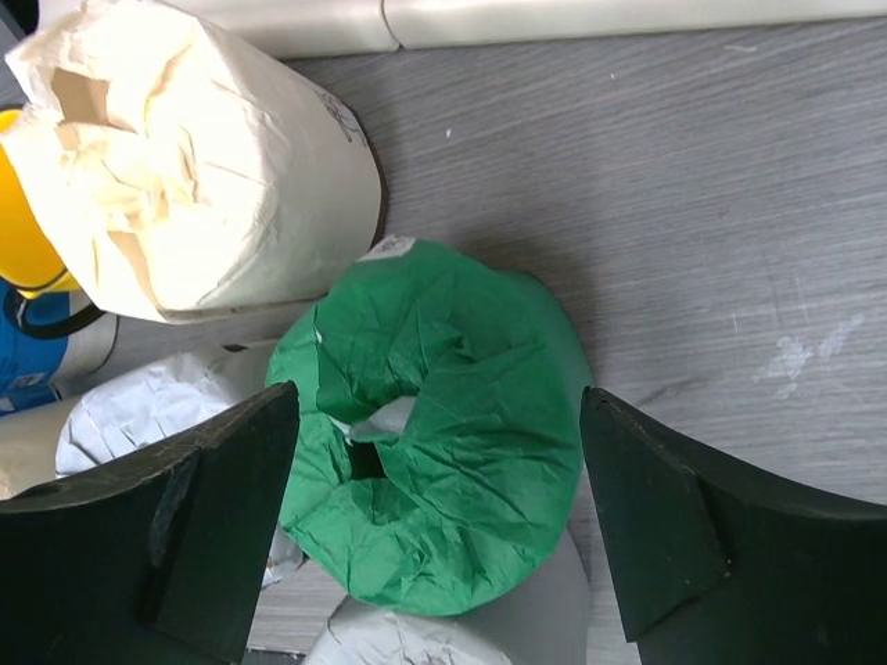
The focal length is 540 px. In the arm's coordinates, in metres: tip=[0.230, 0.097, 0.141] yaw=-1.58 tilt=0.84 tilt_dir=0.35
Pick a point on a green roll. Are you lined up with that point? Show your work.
Green roll: at (444, 416)
Spot straight below the gripper: (439, 395)
Error right in the picture ≈ 0.001 m
Error up in the picture ≈ -0.006 m
Picture right, in the arm's axes = (cos(yaw), sin(yaw)) = (cos(-1.58), sin(-1.58)) = (-0.009, -1.000)
Picture up, in the arm's axes = (-sin(yaw), cos(yaw)) = (1.000, -0.009)
Move = error right × picture right + error up × picture up = 0.001 × (-0.009, -1.000) + (-0.006) × (1.000, -0.009) = (-0.006, -0.001) m
New position = tip + move = (0.230, 0.097) + (-0.006, -0.001) = (0.224, 0.096) m
Distance to move = √((-0.006)² + (-0.001)²) = 0.006 m
Lined up (within 0.02 m)? 0.006 < 0.02, so yes
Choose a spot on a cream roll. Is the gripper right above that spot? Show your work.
Cream roll: at (208, 180)
Spot straight below the gripper: (439, 395)
Error right in the picture ≈ -0.090 m
Error up in the picture ≈ 0.065 m
Picture right, in the arm's axes = (cos(yaw), sin(yaw)) = (cos(-1.58), sin(-1.58)) = (-0.009, -1.000)
Picture up, in the arm's axes = (-sin(yaw), cos(yaw)) = (1.000, -0.009)
Move = error right × picture right + error up × picture up = -0.090 × (-0.009, -1.000) + 0.065 × (1.000, -0.009) = (0.066, 0.089) m
New position = tip + move = (0.230, 0.097) + (0.066, 0.089) = (0.296, 0.186) m
Distance to move = √(0.066² + 0.089²) = 0.111 m
Lined up (within 0.02 m)? 0.111 ≥ 0.02, so no
